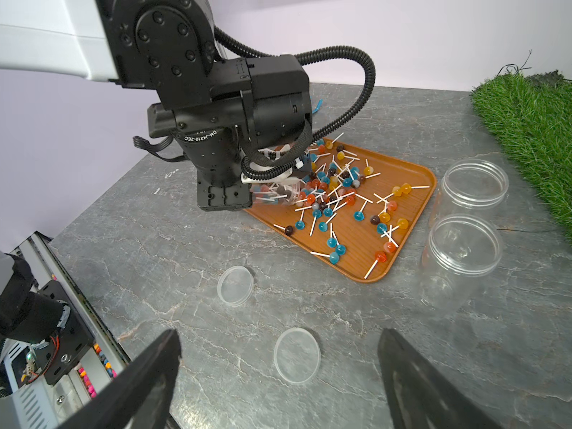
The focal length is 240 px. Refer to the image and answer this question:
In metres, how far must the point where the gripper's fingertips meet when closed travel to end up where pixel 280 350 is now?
0.236

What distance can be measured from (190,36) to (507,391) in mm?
385

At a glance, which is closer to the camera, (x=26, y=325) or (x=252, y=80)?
(x=252, y=80)

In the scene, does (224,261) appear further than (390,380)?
Yes

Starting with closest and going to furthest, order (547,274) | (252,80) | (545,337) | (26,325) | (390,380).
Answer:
1. (390,380)
2. (252,80)
3. (545,337)
4. (547,274)
5. (26,325)

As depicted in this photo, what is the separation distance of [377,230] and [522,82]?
0.342m

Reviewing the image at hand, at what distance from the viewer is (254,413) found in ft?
0.905

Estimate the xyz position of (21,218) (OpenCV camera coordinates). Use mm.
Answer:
(-621, 8, 540)

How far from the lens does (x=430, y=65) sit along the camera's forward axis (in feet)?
1.683

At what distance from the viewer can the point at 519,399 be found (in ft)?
0.783

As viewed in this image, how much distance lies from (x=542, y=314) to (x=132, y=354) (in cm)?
51.1

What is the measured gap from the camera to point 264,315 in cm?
33.5

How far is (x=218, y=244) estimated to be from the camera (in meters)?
0.425

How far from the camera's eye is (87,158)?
23.78 inches

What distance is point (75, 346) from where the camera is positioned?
36.3cm

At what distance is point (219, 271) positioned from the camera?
1.289 feet

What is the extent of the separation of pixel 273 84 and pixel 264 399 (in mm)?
308

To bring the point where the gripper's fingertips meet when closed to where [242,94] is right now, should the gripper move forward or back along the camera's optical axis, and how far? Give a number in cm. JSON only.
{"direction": "forward", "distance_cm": 8.1}

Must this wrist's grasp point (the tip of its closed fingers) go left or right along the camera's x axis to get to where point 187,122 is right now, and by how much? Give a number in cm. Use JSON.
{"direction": "left", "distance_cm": 7.3}

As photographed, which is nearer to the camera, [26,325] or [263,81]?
[263,81]

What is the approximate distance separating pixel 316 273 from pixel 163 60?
0.295 m

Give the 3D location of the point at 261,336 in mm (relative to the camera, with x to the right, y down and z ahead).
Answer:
(-32, 150, 320)

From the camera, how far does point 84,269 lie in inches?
18.39

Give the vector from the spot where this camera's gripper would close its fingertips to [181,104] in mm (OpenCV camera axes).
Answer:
(-68, -118, 63)

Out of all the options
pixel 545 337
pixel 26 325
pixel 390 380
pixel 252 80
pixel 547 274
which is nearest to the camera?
pixel 390 380

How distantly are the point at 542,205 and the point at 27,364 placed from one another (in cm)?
77.5

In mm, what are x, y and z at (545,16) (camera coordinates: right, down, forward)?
(409, -292, 388)
